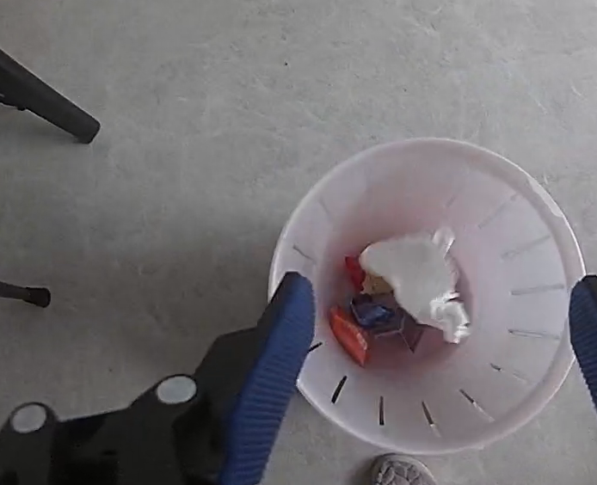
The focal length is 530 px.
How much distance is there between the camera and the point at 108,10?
1079mm

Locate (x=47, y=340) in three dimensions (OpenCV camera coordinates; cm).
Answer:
(-51.4, 20.8, 97.7)

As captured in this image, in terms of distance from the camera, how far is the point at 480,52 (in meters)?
0.985

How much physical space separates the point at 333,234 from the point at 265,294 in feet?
1.463

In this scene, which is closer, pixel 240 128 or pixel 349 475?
pixel 349 475

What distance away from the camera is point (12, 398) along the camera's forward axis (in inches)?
38.19

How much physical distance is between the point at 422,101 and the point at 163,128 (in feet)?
1.687

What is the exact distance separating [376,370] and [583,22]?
912mm

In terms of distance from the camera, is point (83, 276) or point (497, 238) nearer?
point (497, 238)

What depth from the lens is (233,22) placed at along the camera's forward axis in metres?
1.041

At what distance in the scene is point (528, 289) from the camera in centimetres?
47.8

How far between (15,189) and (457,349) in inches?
36.93

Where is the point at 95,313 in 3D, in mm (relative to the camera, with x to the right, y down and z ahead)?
(-397, 144, 975)

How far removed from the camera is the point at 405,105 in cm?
98.1

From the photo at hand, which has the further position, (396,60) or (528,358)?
(396,60)

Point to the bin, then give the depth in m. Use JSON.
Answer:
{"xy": [541, 243], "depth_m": 0.439}

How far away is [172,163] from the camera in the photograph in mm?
1003

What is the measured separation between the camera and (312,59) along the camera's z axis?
1012 millimetres
